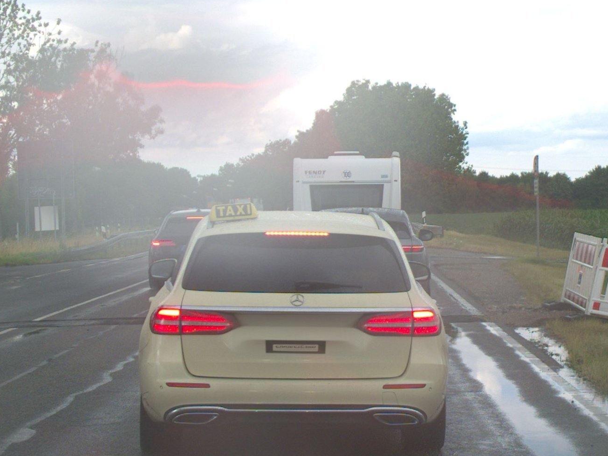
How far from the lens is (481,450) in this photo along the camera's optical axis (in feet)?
32.6

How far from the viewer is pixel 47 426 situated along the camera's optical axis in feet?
36.3

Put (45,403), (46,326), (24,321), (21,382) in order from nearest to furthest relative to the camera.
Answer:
(45,403) < (21,382) < (46,326) < (24,321)

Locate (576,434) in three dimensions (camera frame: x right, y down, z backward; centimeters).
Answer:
(184, 139, -1076)

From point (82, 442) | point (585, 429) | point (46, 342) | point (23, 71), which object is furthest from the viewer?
point (23, 71)

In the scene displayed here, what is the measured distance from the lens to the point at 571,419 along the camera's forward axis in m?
11.5

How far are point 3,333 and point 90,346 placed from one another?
3.23 metres

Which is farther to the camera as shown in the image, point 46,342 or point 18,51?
point 18,51

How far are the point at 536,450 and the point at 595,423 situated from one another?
131 cm

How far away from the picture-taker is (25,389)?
13.3m

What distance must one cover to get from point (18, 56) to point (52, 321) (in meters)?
50.9

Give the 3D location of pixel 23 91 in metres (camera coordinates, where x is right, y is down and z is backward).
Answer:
(-12.38, -5.96, -70.72)

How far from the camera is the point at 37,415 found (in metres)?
11.6

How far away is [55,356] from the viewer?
1638 centimetres

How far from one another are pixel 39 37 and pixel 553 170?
3488 cm

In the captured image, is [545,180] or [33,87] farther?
[33,87]

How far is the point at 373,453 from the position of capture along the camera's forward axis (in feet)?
28.2

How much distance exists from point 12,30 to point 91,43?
3.78m

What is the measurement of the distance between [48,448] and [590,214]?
215ft

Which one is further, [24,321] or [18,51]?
[18,51]

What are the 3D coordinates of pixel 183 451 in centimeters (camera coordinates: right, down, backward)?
(-65, 121, -867)

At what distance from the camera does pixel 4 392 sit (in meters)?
13.1

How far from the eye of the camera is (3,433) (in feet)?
35.5
